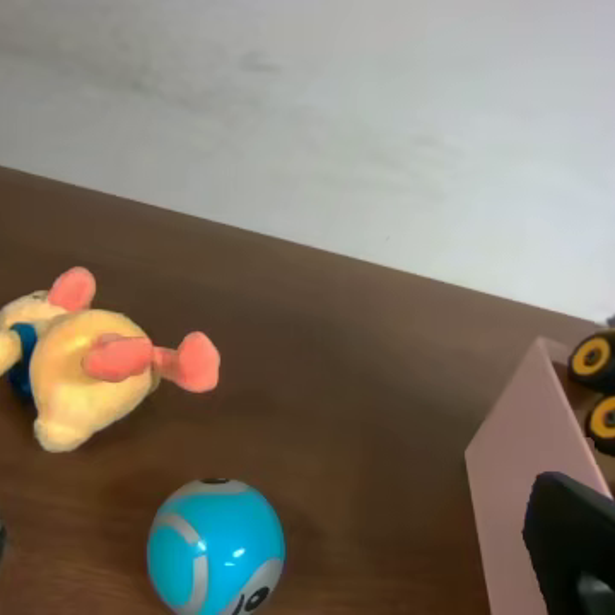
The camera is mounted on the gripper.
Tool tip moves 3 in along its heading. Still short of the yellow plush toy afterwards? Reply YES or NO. YES.
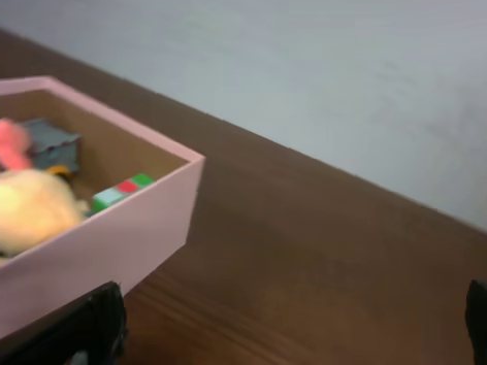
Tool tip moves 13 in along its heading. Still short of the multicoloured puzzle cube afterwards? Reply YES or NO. NO.
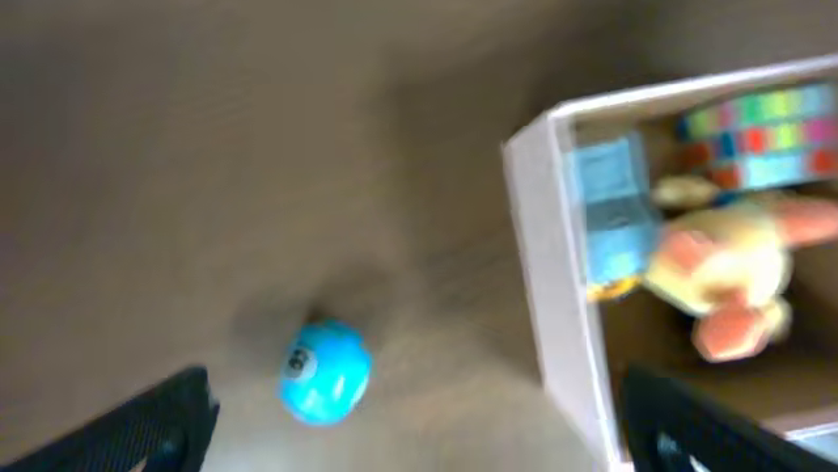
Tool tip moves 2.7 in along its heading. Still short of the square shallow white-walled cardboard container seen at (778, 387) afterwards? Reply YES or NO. YES.
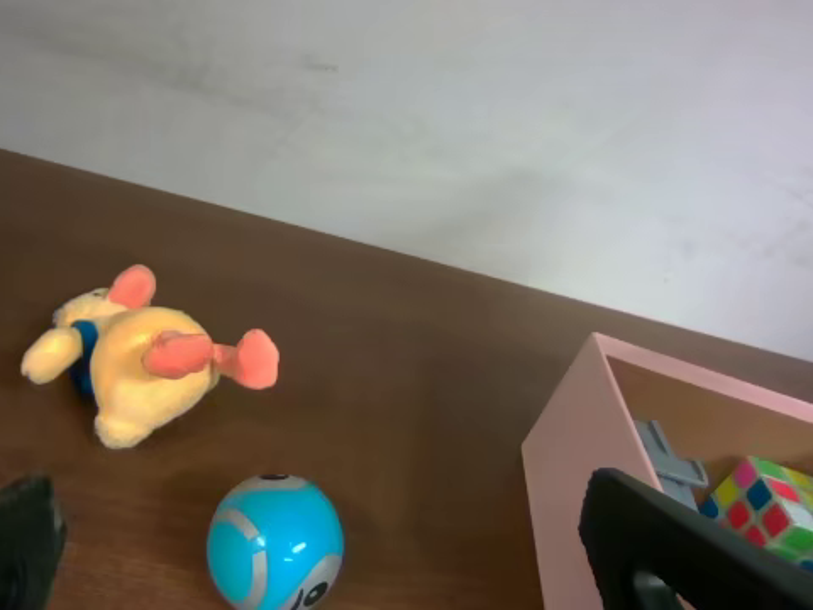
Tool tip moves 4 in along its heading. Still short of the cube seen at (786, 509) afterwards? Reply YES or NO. YES.
